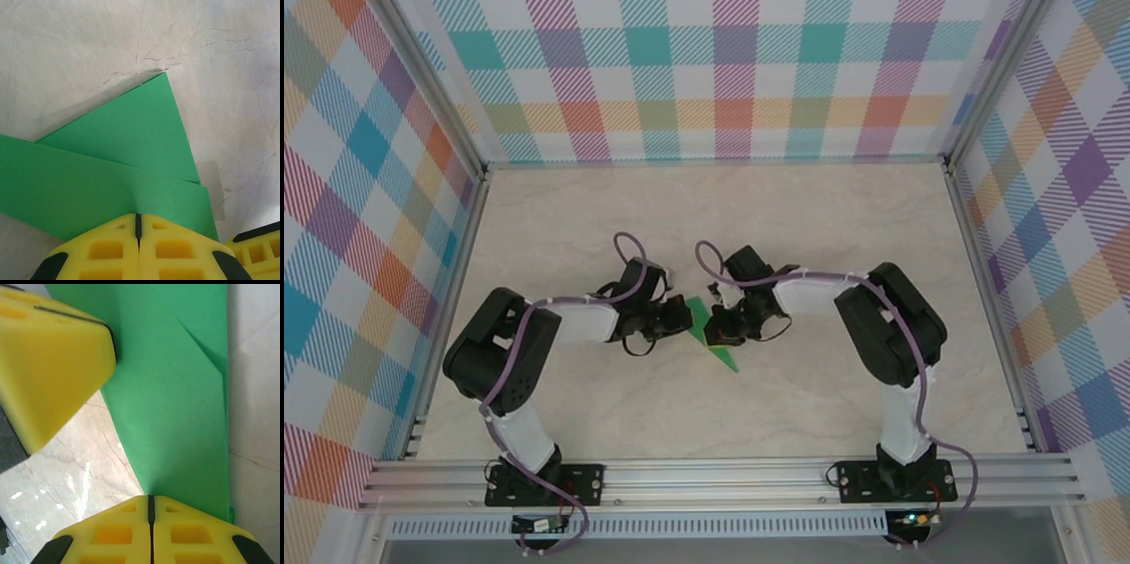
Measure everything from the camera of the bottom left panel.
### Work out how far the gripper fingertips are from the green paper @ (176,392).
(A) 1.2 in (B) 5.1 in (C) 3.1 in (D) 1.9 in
(D)

